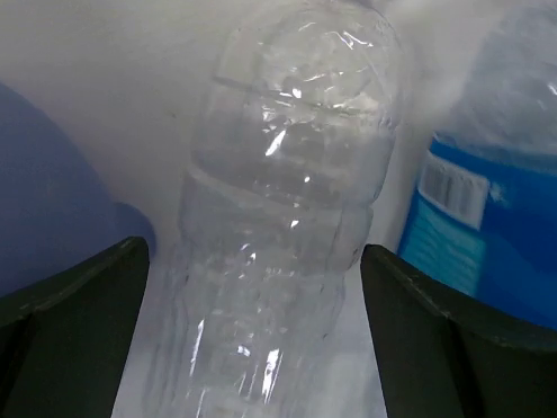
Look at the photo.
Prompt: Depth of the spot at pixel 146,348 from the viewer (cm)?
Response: 22.0 cm

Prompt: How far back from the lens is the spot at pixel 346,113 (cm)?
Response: 15.8 cm

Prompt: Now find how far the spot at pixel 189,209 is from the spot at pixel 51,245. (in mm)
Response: 56 mm

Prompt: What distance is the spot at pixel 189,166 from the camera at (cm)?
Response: 19.2 cm

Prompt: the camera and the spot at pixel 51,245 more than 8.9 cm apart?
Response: yes

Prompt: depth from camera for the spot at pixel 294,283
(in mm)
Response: 176 mm

